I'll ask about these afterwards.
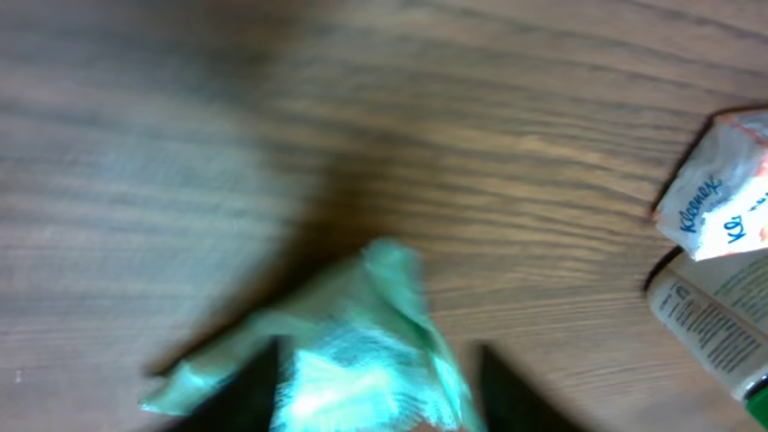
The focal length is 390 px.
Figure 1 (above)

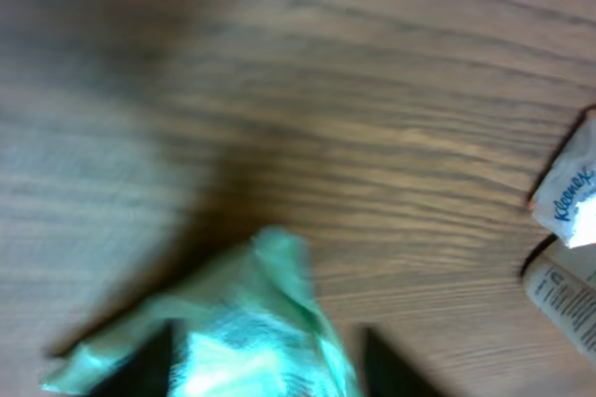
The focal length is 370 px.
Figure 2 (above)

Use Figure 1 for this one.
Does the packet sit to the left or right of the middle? Right.
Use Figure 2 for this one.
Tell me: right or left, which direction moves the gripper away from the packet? Left.
